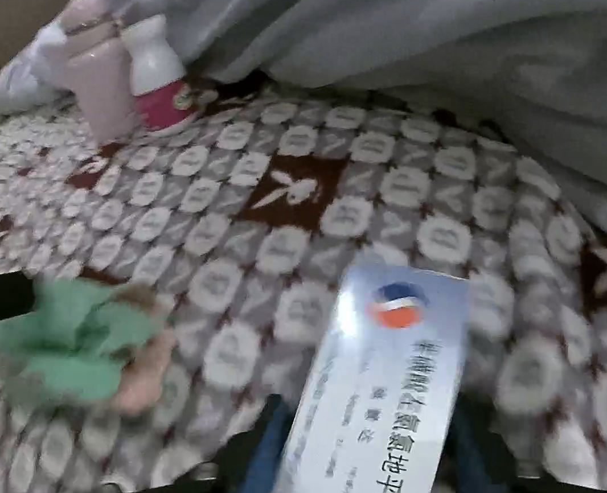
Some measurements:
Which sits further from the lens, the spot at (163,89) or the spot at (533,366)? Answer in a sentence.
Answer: In this photo, of the spot at (533,366) and the spot at (163,89), the more distant one is the spot at (163,89).
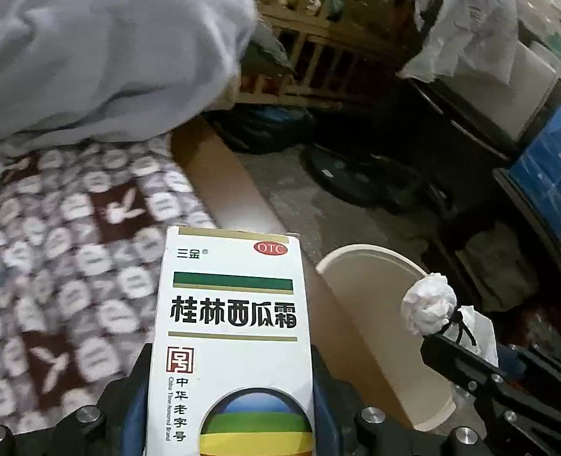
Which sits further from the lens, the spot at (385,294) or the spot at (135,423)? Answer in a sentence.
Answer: In this photo, of the spot at (135,423) and the spot at (385,294), the more distant one is the spot at (385,294).
